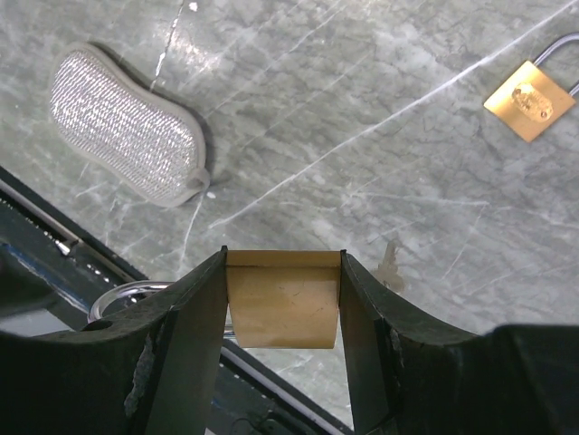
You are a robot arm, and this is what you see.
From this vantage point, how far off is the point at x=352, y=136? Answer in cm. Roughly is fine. Close to 25 cm.
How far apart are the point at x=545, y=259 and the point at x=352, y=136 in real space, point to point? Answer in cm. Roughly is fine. Best guess: 16 cm.
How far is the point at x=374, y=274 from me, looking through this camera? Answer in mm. About 290 mm.
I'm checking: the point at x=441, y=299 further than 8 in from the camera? yep
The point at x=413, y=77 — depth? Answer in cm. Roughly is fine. About 23 cm.
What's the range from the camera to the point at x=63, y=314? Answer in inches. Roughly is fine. Roughly 17 in from the viewpoint.
